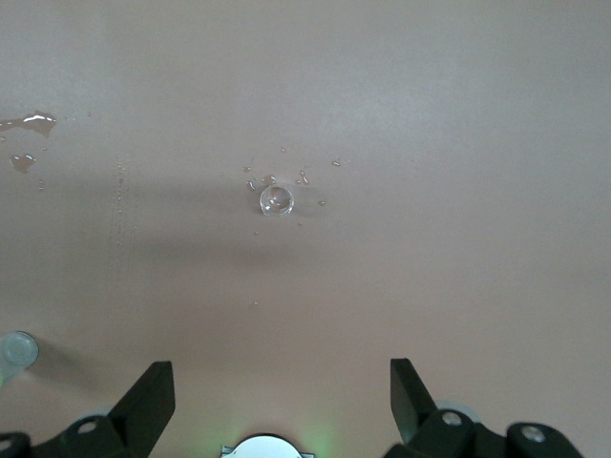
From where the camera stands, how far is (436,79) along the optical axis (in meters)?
0.582

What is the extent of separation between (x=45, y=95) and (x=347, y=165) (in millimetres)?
498

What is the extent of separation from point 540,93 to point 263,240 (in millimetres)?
515

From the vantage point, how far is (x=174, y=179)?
61.6 cm

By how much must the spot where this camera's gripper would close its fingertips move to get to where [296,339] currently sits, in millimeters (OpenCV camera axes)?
(-10, 142, 520)

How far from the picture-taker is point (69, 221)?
24.98 inches

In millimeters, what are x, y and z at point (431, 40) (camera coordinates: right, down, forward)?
(193, -295, 569)

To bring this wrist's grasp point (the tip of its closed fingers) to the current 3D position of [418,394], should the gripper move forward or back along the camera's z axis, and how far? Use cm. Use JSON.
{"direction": "back", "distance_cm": 4.4}

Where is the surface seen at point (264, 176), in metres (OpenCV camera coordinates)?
(-0.071, -0.091, 0.614)

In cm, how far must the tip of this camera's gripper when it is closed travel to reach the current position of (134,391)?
6.3

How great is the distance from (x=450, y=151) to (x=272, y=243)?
33.5 cm

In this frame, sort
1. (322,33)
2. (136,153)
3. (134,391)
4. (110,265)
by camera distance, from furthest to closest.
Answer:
(110,265) > (136,153) > (322,33) > (134,391)

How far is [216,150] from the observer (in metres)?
0.604

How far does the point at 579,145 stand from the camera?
608 millimetres

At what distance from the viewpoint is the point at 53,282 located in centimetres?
66.0

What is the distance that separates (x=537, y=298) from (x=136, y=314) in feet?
2.404

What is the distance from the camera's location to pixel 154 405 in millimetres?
130

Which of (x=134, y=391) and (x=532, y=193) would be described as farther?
(x=532, y=193)

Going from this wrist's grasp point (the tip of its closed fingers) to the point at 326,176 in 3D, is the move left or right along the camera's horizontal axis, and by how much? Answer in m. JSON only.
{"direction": "right", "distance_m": 0.043}

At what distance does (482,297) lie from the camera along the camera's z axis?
66.6 centimetres

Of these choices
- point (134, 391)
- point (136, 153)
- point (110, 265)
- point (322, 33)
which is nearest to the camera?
point (134, 391)

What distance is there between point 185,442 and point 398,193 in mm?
642

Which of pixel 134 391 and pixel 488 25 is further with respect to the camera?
pixel 488 25

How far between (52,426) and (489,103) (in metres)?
1.009

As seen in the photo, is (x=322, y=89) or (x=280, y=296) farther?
(x=280, y=296)

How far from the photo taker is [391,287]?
66.1 cm

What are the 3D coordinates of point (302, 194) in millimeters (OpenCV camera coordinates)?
(-9, -61, 622)
